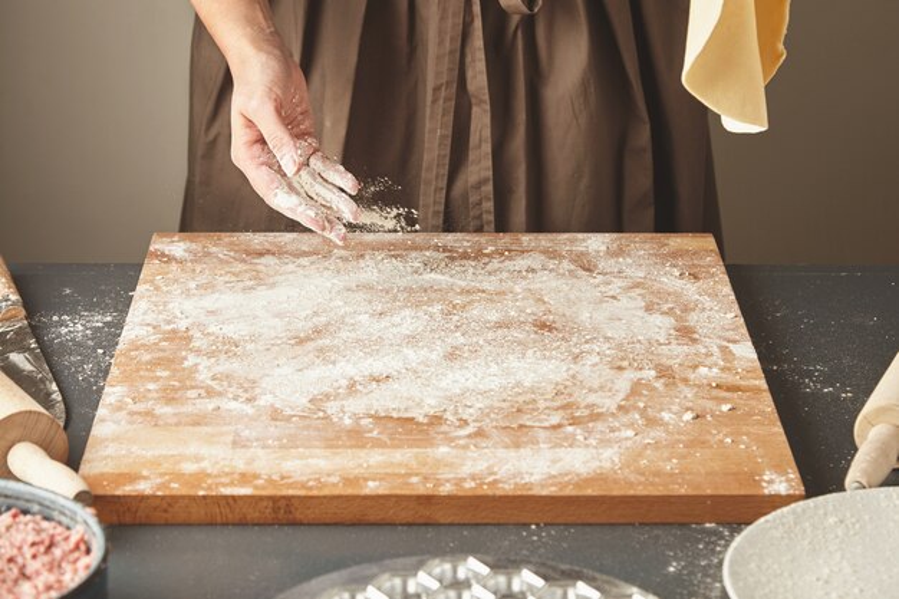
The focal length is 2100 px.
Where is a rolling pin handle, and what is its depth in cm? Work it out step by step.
Location: (46, 473)
Opposite edges: (9, 451), (92, 499)
Size in pixels = √((92 − 9)² + (499 − 451)²) = 96 px
Physical size ≈ 6.8 cm
Distance from the camera = focal length × physical size / size in pixels = 2100 × 6.8 / 96 = 148.8 cm
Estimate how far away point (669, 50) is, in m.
2.144
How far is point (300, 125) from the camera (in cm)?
195.9
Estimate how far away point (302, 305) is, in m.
1.799
